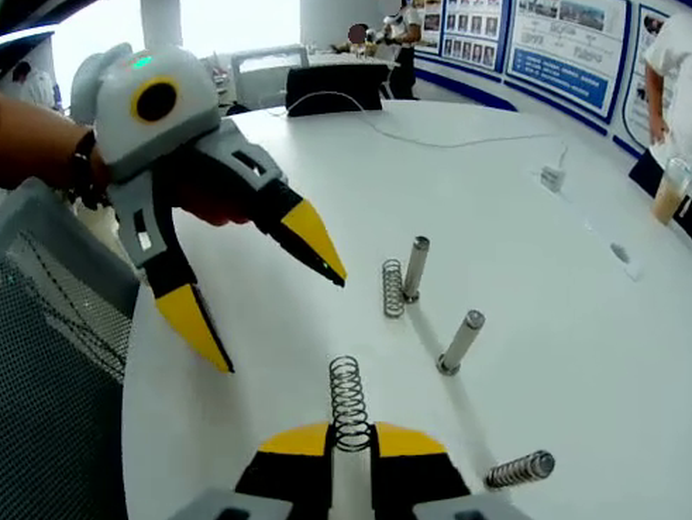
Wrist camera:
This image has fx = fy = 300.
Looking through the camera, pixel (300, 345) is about 20 centimeters away.
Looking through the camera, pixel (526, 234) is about 31 centimeters away.
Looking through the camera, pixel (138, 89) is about 10 centimeters away.
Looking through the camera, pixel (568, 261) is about 28 centimeters away.
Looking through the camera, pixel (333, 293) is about 24 centimeters away.
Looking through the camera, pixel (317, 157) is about 44 centimeters away.
